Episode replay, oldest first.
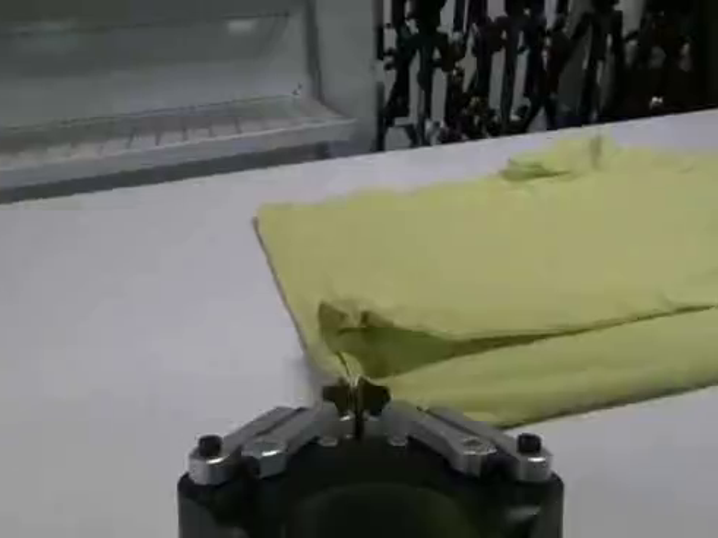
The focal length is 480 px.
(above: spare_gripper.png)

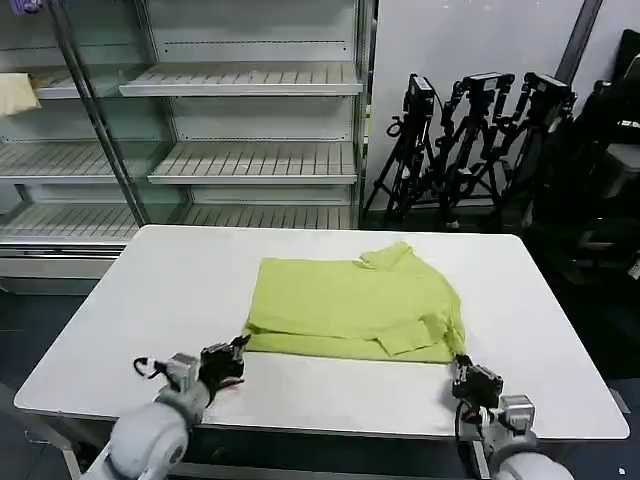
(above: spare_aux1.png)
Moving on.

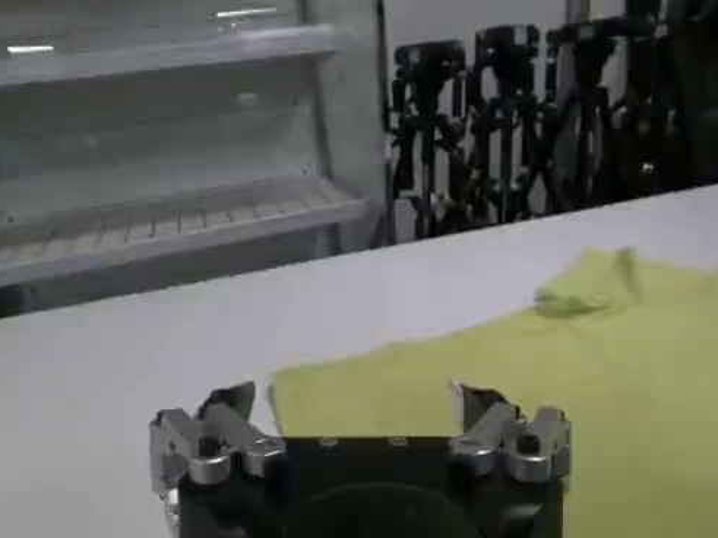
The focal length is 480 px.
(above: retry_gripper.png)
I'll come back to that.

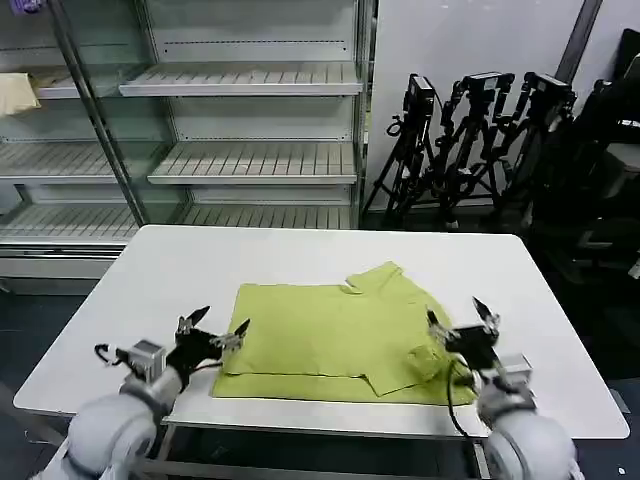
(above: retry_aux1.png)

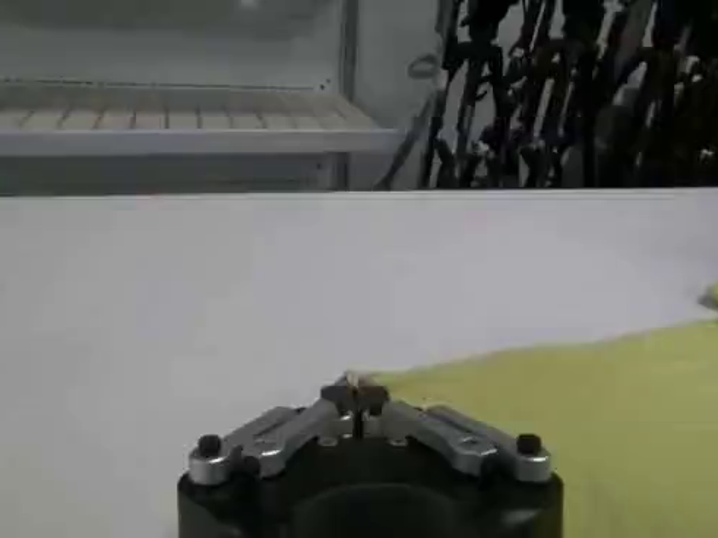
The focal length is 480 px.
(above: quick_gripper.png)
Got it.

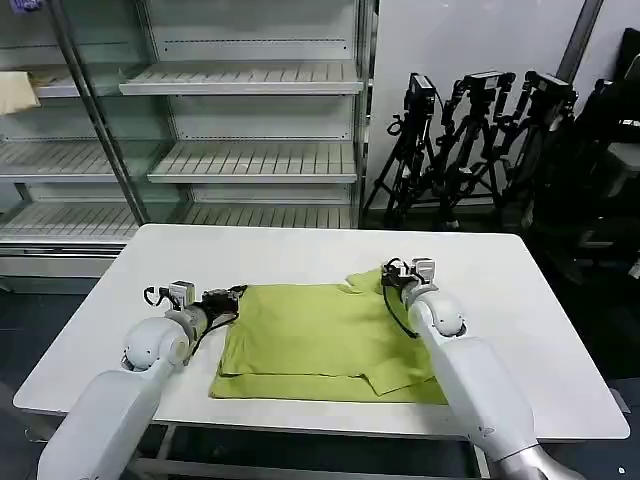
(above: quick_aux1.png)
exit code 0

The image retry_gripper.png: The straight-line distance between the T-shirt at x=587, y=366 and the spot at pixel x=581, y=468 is 10.8 cm.
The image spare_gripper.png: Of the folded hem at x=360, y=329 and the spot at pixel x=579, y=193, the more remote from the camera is the spot at pixel x=579, y=193.
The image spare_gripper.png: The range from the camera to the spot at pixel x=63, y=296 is 33.2 cm.
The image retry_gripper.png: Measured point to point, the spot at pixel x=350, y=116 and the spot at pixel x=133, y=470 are 96.9 cm apart.
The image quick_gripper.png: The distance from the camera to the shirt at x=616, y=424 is 23.8 cm.
